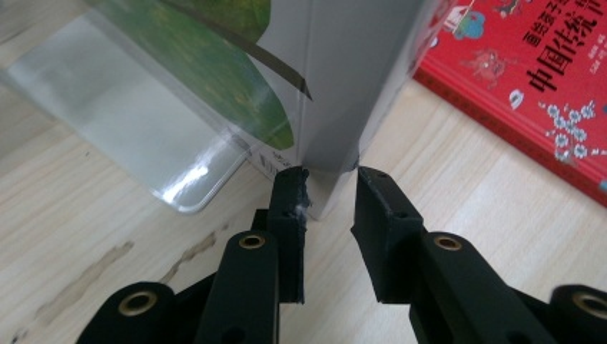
Ranking pixel (65,60) and pixel (148,212) by depth, the farther comes out as pixel (65,60).
Measured from the camera, pixel (550,221) is 6.1 in away.
Along the camera's viewing axis, pixel (143,65) is 6.8 in out.
Looking through the camera, pixel (142,145) is about 6.2 in away.
Pixel (169,185) is at a depth of 5.9 in.
As far as I can tell, pixel (329,217) is 5.9 in from the camera.
